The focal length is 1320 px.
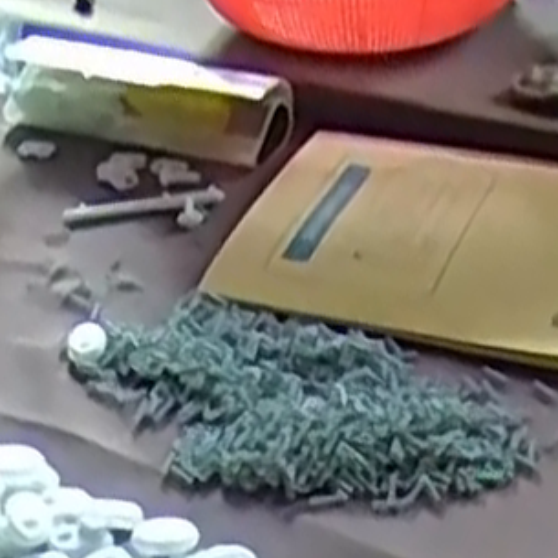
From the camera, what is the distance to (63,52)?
2.397 ft

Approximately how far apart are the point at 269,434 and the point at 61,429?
85 mm

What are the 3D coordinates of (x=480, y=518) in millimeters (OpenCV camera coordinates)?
(70, 83, 451)

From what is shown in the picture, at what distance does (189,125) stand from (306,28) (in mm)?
87

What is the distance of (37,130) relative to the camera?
2.389 feet

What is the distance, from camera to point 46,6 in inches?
33.18

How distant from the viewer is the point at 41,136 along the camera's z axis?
28.47 inches

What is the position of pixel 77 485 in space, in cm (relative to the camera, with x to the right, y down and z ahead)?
(-7.3, 7.5, 47.7)

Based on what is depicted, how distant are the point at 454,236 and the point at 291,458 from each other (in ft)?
0.534

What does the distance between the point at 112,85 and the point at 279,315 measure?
0.207m

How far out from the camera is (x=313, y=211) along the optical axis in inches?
24.12

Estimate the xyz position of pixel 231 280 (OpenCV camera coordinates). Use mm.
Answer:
(-21, 1, 585)

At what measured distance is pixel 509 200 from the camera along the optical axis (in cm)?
62.1

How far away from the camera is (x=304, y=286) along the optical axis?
1.900 feet

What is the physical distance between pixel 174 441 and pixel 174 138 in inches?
10.11

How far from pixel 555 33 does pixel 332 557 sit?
401mm

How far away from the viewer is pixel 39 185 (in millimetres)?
683

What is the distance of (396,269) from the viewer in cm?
57.9
